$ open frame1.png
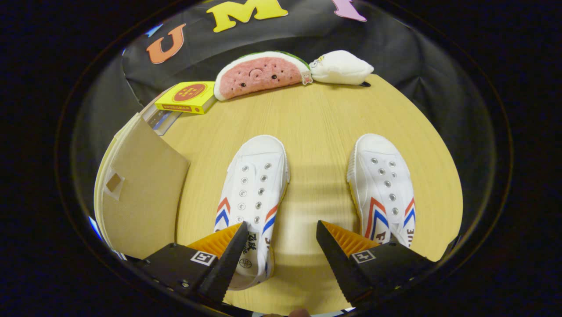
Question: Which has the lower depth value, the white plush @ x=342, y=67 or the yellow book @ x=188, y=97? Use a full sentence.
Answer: Between the white plush @ x=342, y=67 and the yellow book @ x=188, y=97, the lens is nearest to the white plush.

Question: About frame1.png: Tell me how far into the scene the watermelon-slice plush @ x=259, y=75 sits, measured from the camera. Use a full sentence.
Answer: Seen from the camera, the watermelon-slice plush @ x=259, y=75 lies at a depth of 32.2 cm.

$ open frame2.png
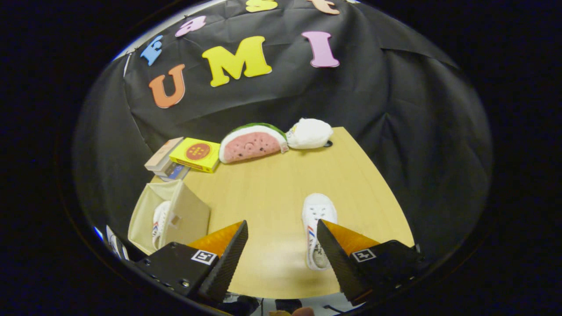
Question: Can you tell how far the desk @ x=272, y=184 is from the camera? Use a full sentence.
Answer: The depth at the desk @ x=272, y=184 is 47.0 cm.

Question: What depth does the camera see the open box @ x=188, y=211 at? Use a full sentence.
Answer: The distance between the lens and the open box @ x=188, y=211 is 29.7 cm.

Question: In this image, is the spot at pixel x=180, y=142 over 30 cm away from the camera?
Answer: Yes

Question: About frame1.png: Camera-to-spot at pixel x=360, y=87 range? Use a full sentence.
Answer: The depth at the spot at pixel x=360, y=87 is 34.1 cm.

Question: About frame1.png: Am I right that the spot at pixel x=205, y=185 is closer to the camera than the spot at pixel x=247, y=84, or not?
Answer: Yes

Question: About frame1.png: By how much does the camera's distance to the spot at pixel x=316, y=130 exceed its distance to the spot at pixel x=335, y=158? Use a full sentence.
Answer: The extra depth of the spot at pixel x=316, y=130 over the spot at pixel x=335, y=158 is 4.3 cm.

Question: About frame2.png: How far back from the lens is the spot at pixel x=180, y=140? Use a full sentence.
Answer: The z-distance from the camera to the spot at pixel x=180, y=140 is 65.1 cm.

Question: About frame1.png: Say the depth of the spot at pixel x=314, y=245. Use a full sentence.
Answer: The spot at pixel x=314, y=245 lies at roughly 14.2 cm from the camera.

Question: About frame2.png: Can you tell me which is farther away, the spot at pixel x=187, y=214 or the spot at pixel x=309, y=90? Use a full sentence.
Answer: Checking the spot at pixel x=187, y=214 against the spot at pixel x=309, y=90, the farther from the camera turns out to be the spot at pixel x=309, y=90.

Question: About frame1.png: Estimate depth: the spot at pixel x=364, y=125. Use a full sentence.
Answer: Measured from the camera, the spot at pixel x=364, y=125 is 24.9 cm away.

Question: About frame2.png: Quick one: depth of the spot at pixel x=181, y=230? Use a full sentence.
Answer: From the look of it, the spot at pixel x=181, y=230 is 23.5 cm from the camera.

